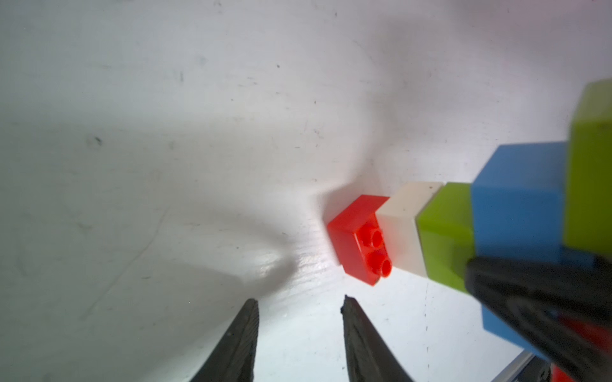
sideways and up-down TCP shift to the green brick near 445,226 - Right: 0.055m, then up: 0.038m.
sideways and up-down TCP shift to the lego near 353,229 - Right: 0.024m, then up: 0.026m.
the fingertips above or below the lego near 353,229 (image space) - Below.
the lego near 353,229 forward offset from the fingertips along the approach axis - 0.019m.
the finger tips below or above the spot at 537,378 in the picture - Above.
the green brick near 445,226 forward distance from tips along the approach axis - 0.006m.
